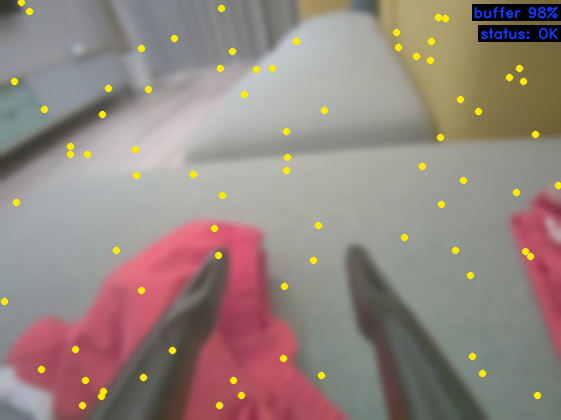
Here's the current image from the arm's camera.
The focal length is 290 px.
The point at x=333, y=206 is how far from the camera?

30.4 centimeters

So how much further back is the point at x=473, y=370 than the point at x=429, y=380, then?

10.2 centimeters

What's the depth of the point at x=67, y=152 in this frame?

200.7 centimeters

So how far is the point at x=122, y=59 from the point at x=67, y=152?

152.2 centimeters

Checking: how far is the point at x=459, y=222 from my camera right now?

25.3 centimeters

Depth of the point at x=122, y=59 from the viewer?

301.8 centimeters

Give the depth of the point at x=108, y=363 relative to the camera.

16.8 centimeters

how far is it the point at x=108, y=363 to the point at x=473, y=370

22.0 centimeters

